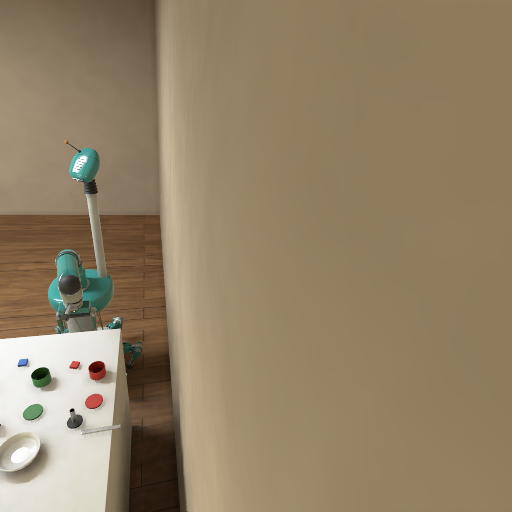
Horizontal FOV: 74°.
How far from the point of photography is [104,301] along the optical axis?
2.07m

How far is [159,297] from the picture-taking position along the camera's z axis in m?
3.34

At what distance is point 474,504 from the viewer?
9.9 cm

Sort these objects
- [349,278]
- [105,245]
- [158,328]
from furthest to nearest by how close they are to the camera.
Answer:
[105,245] > [158,328] > [349,278]

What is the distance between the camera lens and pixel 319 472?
0.643 feet

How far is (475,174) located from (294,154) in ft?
0.43

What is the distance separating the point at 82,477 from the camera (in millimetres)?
1184

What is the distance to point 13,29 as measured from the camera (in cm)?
334.3

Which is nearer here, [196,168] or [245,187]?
[245,187]

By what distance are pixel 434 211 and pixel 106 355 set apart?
1771 millimetres

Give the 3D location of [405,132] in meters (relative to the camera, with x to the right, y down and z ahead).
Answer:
(0.053, -0.044, 0.121)

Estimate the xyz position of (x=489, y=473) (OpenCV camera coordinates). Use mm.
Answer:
(65, 60, 94)

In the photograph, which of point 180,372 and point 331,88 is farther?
point 180,372

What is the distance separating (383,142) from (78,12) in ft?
14.57

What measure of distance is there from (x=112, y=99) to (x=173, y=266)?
312.7 cm

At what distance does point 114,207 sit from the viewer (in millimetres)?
4572

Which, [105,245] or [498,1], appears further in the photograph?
[105,245]

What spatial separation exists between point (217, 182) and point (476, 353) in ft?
1.35

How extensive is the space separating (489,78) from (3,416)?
175.2 cm

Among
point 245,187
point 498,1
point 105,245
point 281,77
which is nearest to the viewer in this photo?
point 498,1

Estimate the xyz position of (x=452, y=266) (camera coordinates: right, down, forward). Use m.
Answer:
(0.060, 0.003, 0.103)

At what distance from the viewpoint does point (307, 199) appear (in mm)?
199

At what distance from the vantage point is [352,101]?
151 mm
